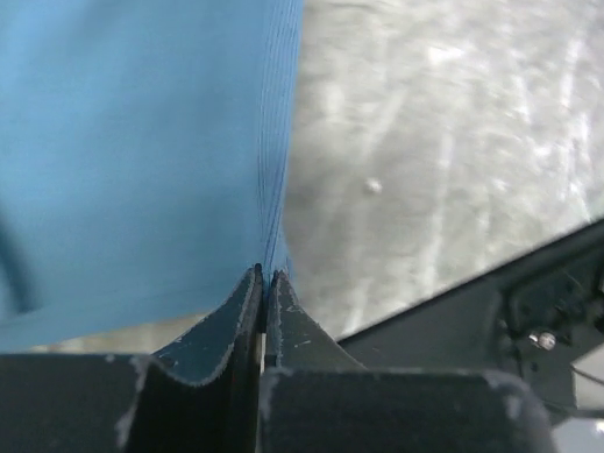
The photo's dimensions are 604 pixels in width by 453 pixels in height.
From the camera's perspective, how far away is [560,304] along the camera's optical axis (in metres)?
0.295

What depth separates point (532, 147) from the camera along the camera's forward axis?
0.936 feet

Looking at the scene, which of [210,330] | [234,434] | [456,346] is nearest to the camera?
[234,434]

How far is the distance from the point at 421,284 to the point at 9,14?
232 millimetres

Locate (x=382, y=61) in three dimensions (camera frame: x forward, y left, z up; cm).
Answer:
(23.5, -4.1, 8.5)

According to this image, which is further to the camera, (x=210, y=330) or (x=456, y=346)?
(x=456, y=346)

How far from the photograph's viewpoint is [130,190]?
0.622 feet

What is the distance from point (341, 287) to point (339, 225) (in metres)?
0.033

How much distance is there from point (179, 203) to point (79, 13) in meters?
0.085

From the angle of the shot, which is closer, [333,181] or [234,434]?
[234,434]

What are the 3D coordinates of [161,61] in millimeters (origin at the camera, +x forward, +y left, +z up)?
(190, 60, 70)

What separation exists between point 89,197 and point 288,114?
95 mm

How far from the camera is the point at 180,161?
19.6 centimetres

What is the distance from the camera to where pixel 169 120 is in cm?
19.3

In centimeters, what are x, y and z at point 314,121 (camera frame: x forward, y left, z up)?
(22.3, -0.6, 5.1)

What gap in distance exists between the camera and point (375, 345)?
0.251 metres

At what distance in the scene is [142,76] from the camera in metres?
0.188

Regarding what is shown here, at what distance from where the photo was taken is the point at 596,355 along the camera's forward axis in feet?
1.091

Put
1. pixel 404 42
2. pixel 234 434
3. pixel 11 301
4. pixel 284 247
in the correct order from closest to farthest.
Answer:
pixel 234 434
pixel 11 301
pixel 284 247
pixel 404 42

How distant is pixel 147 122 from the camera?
190 millimetres

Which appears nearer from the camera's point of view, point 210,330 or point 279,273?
point 210,330

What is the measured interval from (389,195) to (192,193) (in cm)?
10.5
